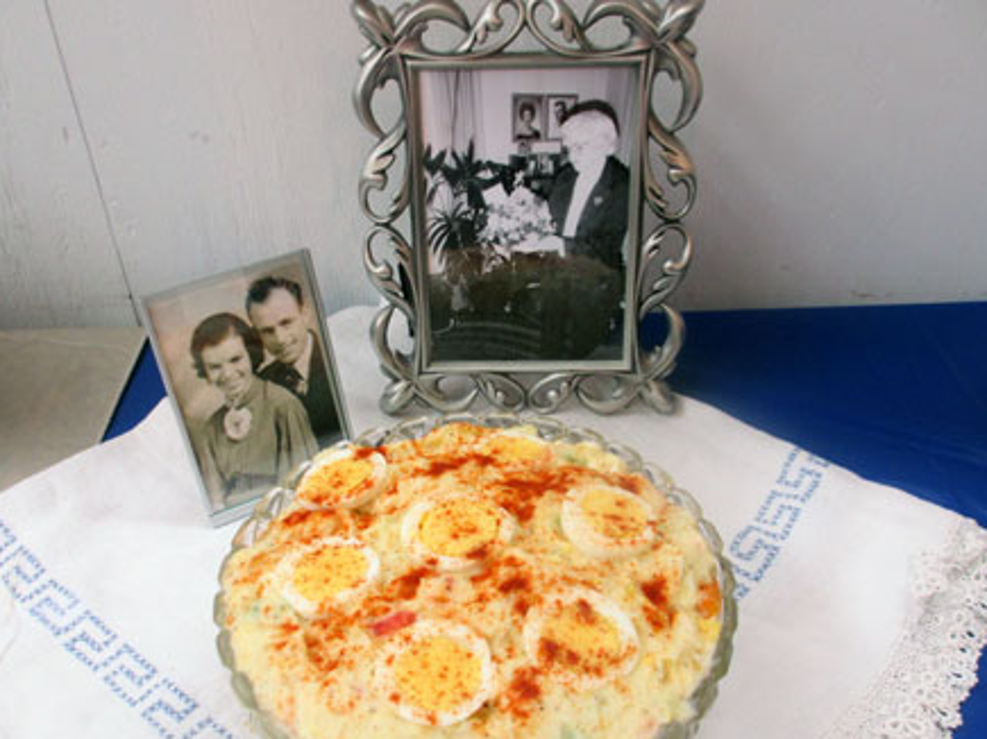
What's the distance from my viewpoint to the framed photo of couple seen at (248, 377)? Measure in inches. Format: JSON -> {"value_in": 23.5}
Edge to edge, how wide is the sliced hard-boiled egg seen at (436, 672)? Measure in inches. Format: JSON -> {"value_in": 1.6}
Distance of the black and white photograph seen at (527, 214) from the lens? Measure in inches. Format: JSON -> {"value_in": 24.7}
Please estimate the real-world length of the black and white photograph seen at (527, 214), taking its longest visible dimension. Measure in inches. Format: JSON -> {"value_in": 6.5}
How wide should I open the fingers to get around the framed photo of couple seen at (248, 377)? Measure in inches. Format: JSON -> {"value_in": 3.5}
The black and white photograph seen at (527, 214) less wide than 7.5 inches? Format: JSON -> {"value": true}
